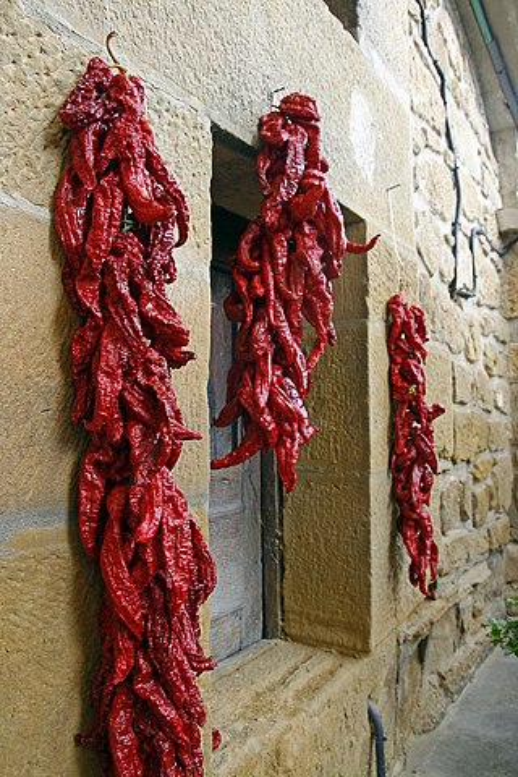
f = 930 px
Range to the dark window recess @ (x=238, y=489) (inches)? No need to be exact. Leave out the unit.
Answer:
69
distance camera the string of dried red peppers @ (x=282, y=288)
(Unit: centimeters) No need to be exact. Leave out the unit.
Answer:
137
